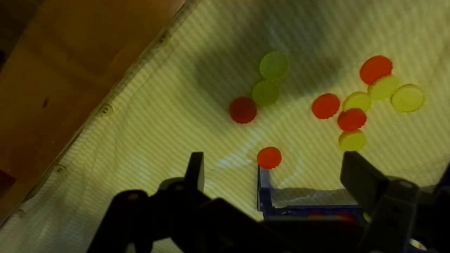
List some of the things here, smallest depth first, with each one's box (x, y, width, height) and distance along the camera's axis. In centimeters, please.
red plastic disc: [360, 55, 33, 30], 27.3 cm
yellow plastic disc: [260, 51, 28, 29], 27.4 cm
yellow plastic disc: [368, 75, 31, 25], 28.3 cm
yellow plastic disc: [391, 84, 34, 28], 28.7 cm
yellow plastic disc: [252, 80, 28, 26], 28.8 cm
yellow plastic disc: [342, 91, 29, 21], 29.2 cm
red plastic disc: [311, 93, 29, 26], 29.6 cm
red plastic disc: [229, 97, 28, 27], 30.0 cm
red plastic disc: [338, 108, 29, 23], 30.4 cm
red plastic disc: [336, 213, 21, 9], 31.5 cm
red plastic disc: [257, 147, 25, 22], 33.7 cm
blue plastic frame: [257, 163, 193, 90], 34.3 cm

